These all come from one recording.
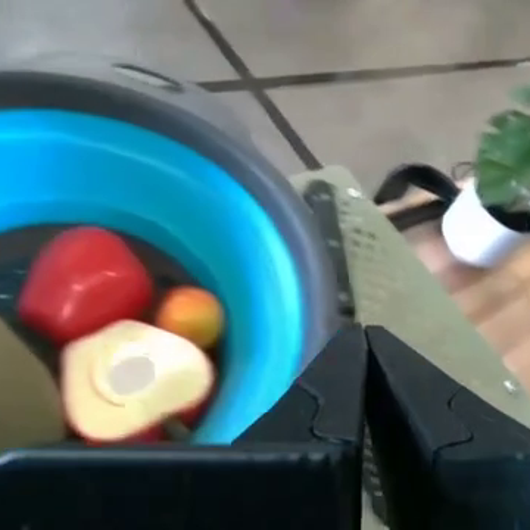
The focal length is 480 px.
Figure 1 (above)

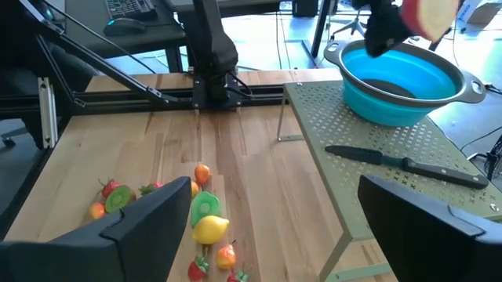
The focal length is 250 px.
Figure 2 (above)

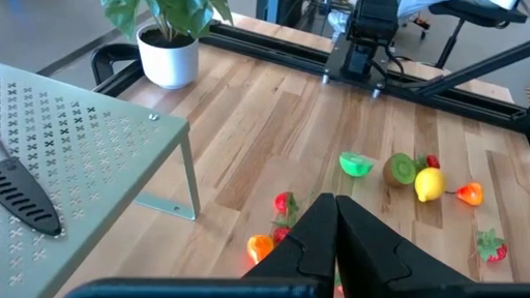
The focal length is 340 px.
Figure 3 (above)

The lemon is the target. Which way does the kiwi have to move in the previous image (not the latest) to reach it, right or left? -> Right
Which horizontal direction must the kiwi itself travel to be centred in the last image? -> Left
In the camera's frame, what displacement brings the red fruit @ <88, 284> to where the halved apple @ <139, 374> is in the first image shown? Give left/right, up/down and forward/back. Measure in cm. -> Right 3.4 cm / down 3.4 cm / back 3.1 cm
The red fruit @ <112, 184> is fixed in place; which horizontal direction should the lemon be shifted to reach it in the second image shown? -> Left
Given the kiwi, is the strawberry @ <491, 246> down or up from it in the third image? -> Down
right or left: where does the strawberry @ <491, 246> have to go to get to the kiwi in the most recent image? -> Left
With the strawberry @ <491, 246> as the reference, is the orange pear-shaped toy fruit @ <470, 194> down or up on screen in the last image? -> Up
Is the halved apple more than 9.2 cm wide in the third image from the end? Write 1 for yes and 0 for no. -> 0
